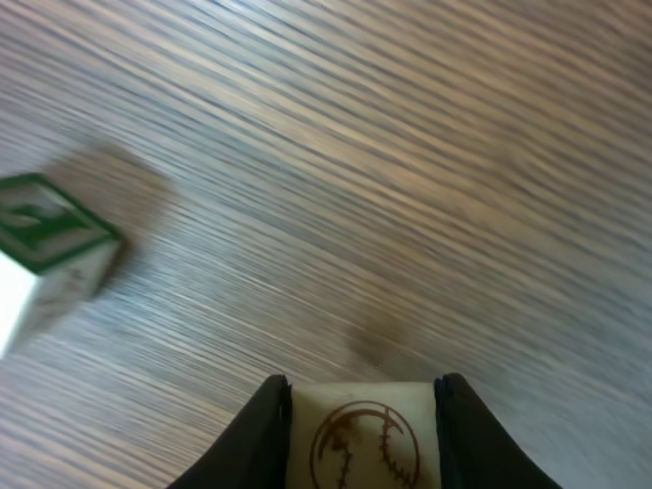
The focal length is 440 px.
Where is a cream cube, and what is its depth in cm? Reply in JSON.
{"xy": [23, 246], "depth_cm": 9.9}
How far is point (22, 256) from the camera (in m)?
0.097
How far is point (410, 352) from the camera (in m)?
0.124
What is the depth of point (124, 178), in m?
0.117
